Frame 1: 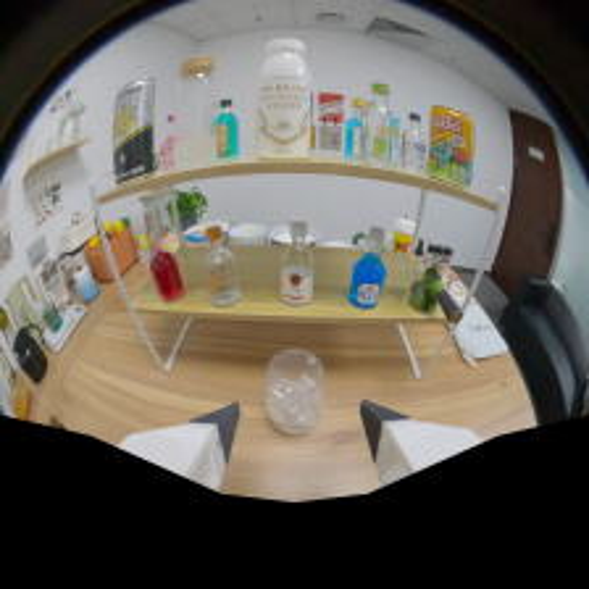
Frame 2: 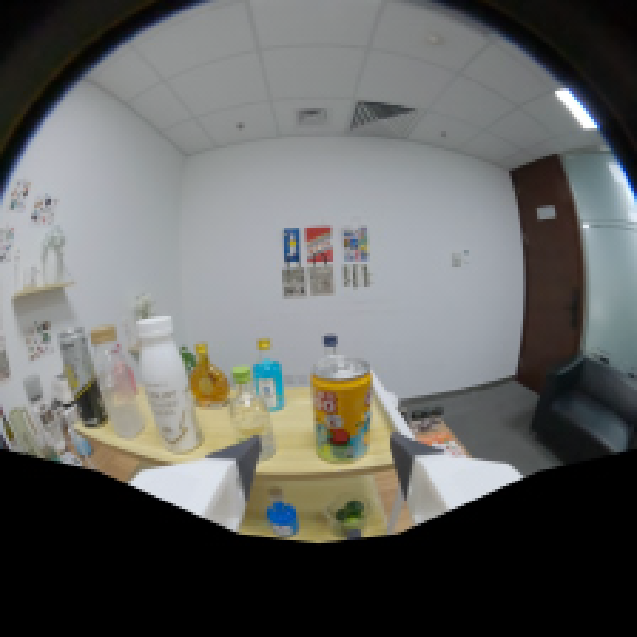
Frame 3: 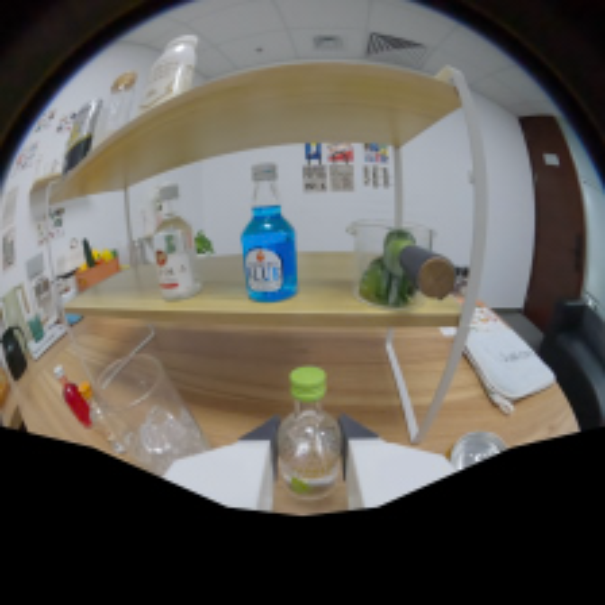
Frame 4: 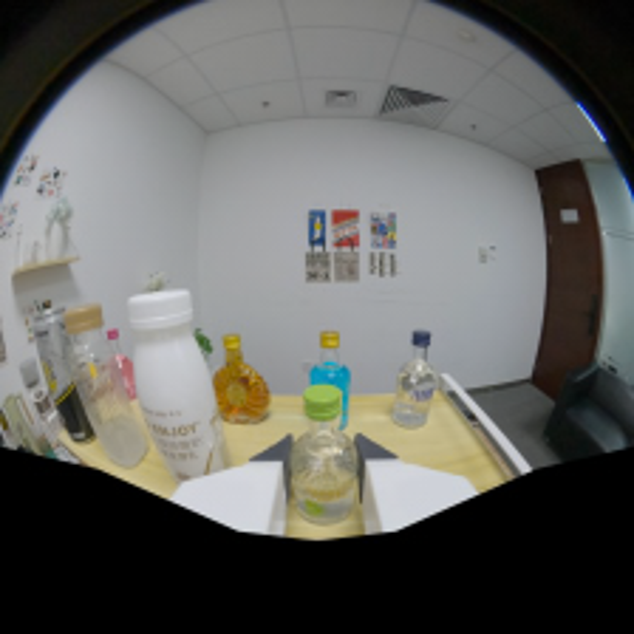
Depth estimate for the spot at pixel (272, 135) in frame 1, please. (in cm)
~16 cm.
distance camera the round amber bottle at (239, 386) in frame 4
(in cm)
~23 cm.
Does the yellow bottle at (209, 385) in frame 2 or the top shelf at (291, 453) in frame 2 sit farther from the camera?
The yellow bottle.
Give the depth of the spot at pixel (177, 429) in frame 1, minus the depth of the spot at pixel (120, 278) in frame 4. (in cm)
-92 cm.
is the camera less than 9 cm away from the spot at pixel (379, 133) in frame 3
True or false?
False.
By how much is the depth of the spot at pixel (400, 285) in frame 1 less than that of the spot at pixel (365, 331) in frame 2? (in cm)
176 cm.
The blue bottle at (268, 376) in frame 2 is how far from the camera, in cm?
~31 cm.
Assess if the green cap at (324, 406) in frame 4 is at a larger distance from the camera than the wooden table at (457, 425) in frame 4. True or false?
False.
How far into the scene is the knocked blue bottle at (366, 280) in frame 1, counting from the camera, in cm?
~25 cm.
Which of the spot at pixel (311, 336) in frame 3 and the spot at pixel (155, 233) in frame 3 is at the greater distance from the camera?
The spot at pixel (311, 336) in frame 3.
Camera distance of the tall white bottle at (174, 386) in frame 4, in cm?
~11 cm.
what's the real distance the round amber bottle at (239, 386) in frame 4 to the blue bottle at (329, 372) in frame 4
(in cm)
~9 cm.
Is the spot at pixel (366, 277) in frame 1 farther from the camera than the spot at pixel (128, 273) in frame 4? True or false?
False.
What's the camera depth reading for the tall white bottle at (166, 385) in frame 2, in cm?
~20 cm.
